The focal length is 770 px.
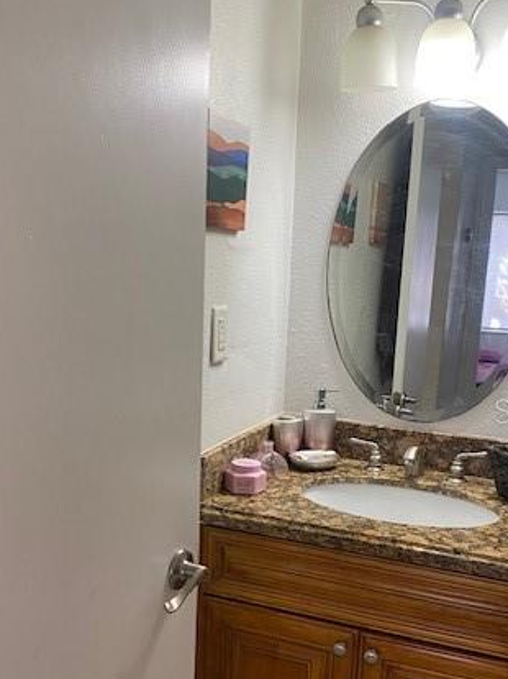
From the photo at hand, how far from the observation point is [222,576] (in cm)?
164

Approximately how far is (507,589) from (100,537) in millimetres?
818

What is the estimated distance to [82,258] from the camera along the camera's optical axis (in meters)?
0.92

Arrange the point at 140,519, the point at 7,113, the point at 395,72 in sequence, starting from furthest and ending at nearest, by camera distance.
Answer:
1. the point at 395,72
2. the point at 140,519
3. the point at 7,113

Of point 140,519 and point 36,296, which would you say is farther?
point 140,519

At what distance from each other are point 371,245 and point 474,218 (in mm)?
267

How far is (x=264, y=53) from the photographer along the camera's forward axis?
1.91 m

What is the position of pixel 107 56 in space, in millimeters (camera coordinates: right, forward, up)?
(-174, 948, 333)

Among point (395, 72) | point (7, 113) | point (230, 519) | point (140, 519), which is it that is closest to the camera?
point (7, 113)

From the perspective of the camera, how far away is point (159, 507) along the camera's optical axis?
1.13 metres

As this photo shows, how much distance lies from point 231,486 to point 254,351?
38 cm

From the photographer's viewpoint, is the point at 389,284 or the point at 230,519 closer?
the point at 230,519

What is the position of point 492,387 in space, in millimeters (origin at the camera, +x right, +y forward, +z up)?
(606, 1949, -124)

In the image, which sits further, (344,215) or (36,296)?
(344,215)

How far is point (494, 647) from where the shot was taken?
1.43 meters

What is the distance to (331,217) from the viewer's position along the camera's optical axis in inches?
82.2

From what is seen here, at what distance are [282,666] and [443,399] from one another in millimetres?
801

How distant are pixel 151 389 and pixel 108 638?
1.15 ft

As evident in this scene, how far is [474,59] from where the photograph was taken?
185cm

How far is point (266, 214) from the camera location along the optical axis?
6.47 feet

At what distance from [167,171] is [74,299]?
10.8 inches

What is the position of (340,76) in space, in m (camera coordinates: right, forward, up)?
(0.22, 2.03, 0.67)

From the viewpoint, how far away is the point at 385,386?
2.05 meters
